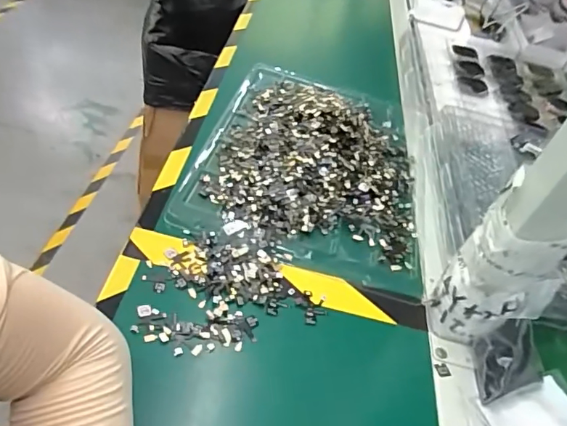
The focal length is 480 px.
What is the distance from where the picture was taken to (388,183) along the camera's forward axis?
0.607 m

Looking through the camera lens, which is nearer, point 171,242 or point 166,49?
point 171,242

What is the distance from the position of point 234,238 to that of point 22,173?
148.8 cm

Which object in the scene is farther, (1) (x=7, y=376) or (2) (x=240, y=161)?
(2) (x=240, y=161)

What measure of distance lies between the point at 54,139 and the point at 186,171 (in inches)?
55.90

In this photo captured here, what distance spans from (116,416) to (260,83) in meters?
0.555

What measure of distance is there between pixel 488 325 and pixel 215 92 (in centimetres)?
46.7

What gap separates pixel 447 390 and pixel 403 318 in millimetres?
73

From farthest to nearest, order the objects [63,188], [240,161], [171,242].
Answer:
1. [63,188]
2. [240,161]
3. [171,242]

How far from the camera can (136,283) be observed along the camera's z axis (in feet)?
1.407

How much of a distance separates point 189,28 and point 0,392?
144.3 centimetres

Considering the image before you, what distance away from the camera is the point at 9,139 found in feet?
5.637

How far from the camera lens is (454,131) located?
0.681m

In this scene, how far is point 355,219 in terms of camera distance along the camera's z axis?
21.66 inches

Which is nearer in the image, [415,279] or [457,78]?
[415,279]

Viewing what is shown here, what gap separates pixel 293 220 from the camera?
523mm

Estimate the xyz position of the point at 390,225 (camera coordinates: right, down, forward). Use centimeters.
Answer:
(11.8, 1.4, 55.5)

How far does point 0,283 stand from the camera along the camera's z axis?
0.253 meters

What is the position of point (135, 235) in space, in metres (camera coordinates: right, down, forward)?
(-0.148, 0.023, 0.467)

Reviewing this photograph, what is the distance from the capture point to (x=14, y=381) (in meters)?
0.269

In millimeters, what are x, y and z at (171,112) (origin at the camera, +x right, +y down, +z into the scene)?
(-262, -234, 1096)

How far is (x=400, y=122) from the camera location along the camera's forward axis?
775 millimetres

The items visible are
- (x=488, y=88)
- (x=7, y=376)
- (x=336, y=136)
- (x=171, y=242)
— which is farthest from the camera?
(x=488, y=88)
